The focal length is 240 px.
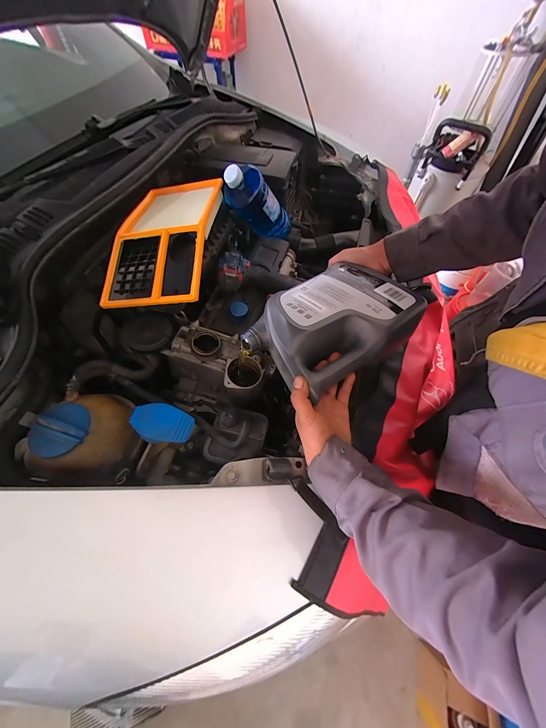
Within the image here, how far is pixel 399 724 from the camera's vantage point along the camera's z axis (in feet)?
2.592

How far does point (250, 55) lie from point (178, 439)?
9.360 ft

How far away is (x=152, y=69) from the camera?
0.934 meters

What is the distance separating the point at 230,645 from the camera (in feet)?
0.855

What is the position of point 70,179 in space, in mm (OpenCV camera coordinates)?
(-447, -409, 537)

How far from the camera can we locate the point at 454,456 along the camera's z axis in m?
0.359

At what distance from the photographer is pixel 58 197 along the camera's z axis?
1.730ft

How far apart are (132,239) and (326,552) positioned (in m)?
0.631

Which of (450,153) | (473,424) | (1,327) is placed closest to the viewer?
(473,424)

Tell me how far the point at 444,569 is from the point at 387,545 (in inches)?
1.81

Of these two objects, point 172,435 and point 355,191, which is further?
point 355,191

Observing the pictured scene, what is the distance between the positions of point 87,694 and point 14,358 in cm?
39.4

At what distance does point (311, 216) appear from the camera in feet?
3.558

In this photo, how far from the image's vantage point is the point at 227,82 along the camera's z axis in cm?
175.1

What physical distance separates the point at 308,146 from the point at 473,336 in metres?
1.147

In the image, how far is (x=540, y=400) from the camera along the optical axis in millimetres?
195

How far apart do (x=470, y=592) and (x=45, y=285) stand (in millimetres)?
769

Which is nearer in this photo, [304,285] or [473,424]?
[473,424]

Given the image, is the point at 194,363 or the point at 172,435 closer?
the point at 172,435

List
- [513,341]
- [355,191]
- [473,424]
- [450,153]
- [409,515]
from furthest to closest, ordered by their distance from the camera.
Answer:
[450,153]
[355,191]
[473,424]
[409,515]
[513,341]

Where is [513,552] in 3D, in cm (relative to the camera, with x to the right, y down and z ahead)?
(20.0, 15.7, 20.2)

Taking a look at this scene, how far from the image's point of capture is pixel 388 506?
0.838 ft

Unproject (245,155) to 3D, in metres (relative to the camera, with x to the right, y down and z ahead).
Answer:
(-0.095, -0.726, 0.848)
